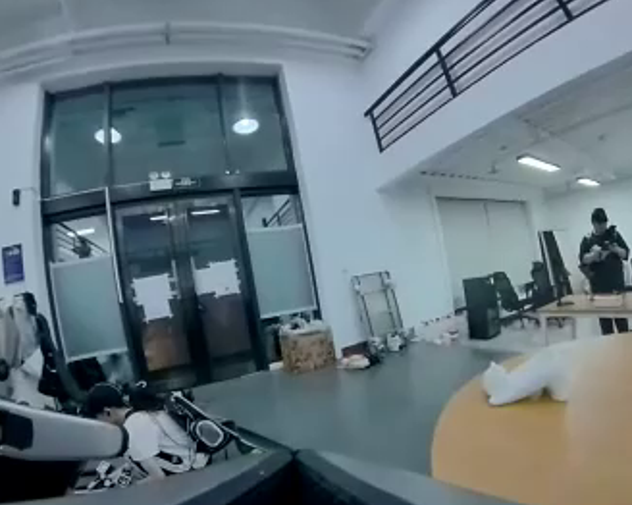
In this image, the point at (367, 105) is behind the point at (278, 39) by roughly 0.60 m.
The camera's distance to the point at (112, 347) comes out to 2.70 m.
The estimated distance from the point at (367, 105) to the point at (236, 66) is 1.83 m.
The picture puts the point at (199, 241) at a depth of 3.25 m.
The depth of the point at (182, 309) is 3.04 m.
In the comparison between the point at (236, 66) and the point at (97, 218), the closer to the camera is the point at (97, 218).
